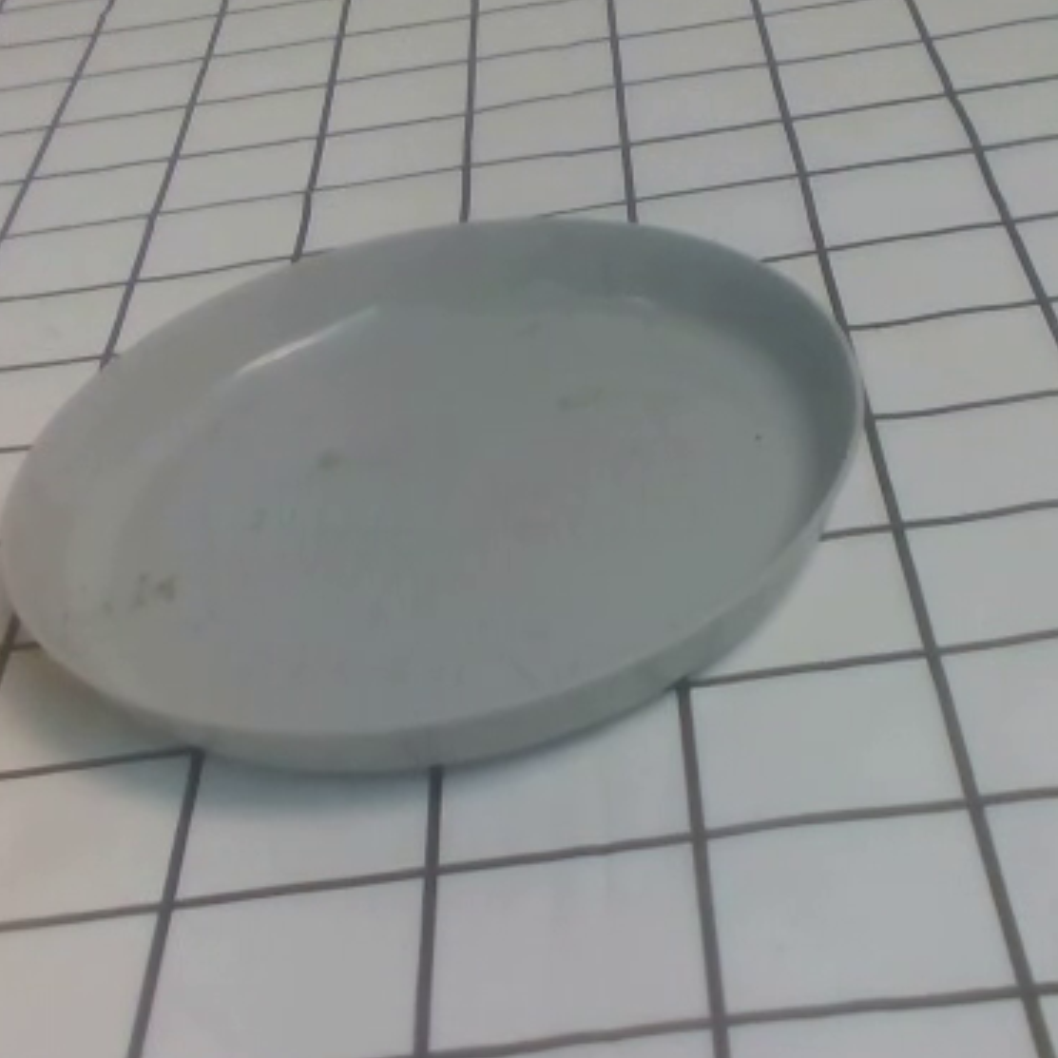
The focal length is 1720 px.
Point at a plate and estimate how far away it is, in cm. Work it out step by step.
Pixel: (432, 494)
Opposite edges: (15, 603), (858, 392)
Size in the image = sqrt((858 - 15)^2 + (603 - 392)^2) = 869 px
True size ≈ 18.7 cm
Depth = focal length * true size / size in the image = 1720 * 18.7 / 869 = 37.0 cm
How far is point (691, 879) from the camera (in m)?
0.301
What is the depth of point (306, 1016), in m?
0.290
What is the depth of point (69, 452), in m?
0.406
